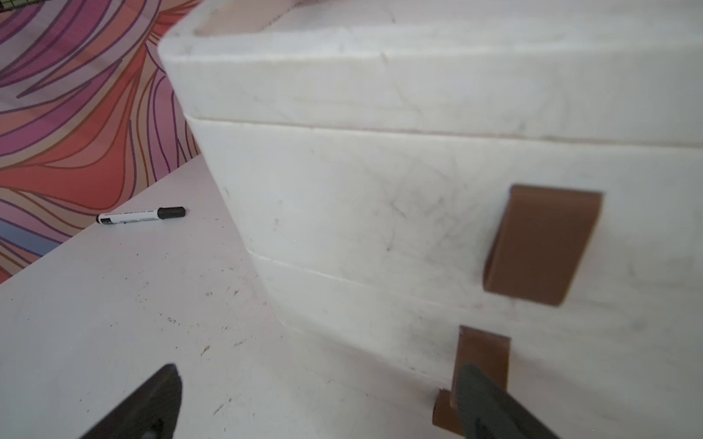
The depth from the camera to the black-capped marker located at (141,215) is 41.4 cm.
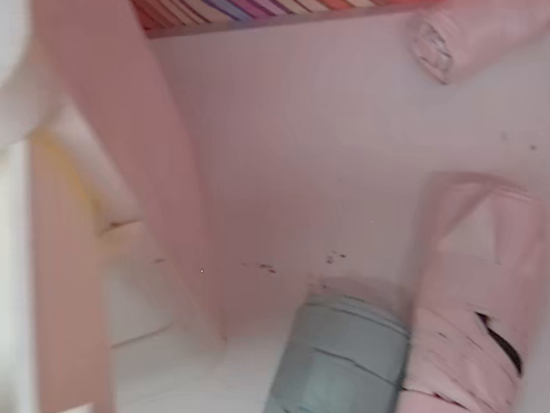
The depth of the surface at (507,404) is 31.8 cm.
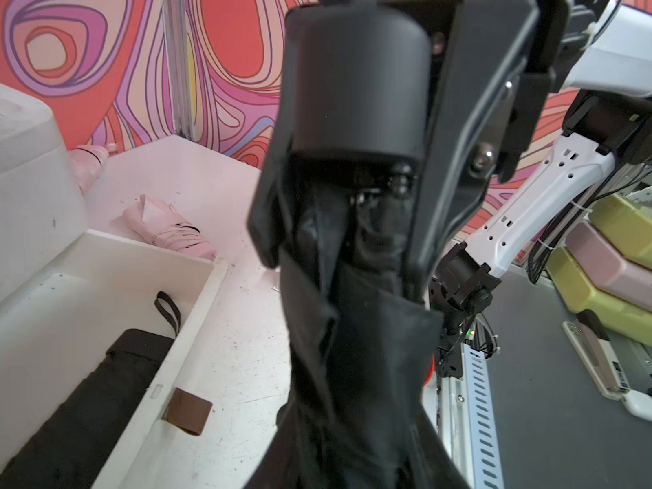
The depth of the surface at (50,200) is 22.5 cm.
